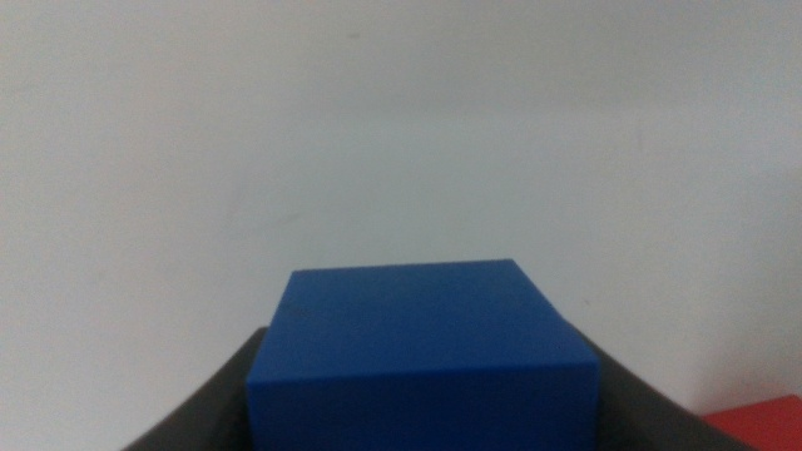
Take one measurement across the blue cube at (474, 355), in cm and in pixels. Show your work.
Physical size ~ 5.8 cm
Opposite edges: (256, 355), (595, 355)
Size in pixels = 595 - 256 = 339 px
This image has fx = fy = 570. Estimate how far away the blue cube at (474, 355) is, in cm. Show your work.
Distance = focal length * physical size / size in pixels = 570 * 5.8 / 339 = 9.8 cm
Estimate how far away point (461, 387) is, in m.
0.087
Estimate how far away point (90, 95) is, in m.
0.200
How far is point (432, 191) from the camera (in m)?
0.215
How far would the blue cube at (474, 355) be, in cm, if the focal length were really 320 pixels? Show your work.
Distance = focal length * physical size / size in pixels = 320 * 5.8 / 339 = 5.5 cm
